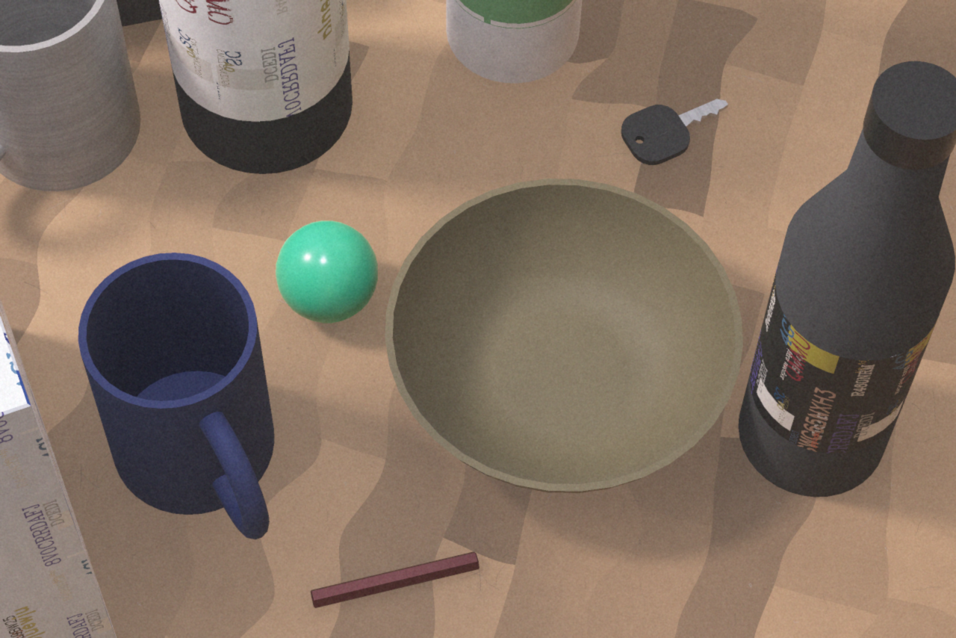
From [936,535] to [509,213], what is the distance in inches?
8.45

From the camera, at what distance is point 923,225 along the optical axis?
721 mm

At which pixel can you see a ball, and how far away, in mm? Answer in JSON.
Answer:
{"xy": [326, 271], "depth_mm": 870}

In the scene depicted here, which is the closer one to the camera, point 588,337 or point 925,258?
point 925,258

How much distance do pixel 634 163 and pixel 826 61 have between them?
0.340 ft

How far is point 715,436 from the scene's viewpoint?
34.62 inches

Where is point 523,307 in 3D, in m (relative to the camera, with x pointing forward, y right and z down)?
(0.903, 0.019, -0.005)

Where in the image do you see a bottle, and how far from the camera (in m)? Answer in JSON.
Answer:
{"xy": [856, 295], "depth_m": 0.739}

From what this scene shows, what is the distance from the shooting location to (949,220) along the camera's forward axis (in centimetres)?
93.2

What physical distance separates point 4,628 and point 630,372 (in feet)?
0.920

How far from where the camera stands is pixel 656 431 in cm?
86.6

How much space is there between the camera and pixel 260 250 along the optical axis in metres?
0.920

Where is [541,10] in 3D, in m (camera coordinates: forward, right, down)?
(0.922, 0.027, -0.131)

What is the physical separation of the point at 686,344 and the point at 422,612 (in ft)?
0.505

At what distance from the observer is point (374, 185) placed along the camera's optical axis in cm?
93.7

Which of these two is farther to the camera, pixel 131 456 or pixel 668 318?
pixel 668 318

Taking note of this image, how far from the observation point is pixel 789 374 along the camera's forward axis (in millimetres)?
797

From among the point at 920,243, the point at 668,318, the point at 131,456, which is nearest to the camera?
the point at 920,243

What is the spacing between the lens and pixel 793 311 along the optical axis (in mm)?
766
